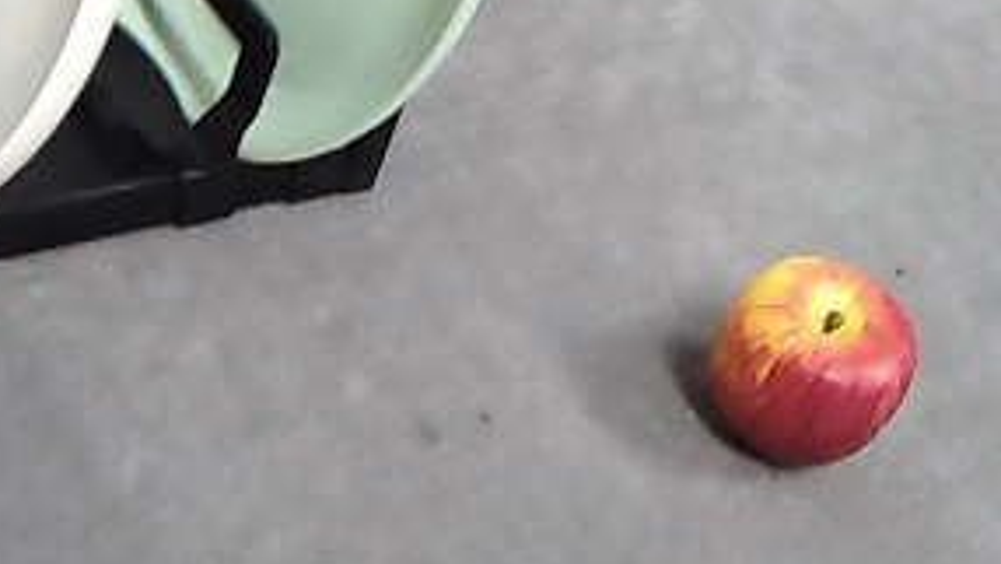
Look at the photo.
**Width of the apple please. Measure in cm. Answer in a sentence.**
The span of the apple from edge to edge is 7.5cm.

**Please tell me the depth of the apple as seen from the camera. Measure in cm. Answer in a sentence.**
The apple has a depth from the camera of 56.0cm.

